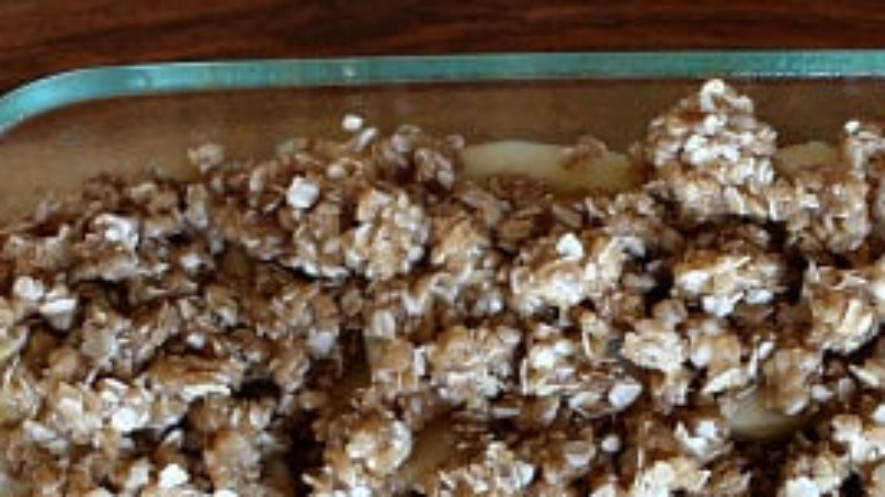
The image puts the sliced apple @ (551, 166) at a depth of 61.6 centimetres.
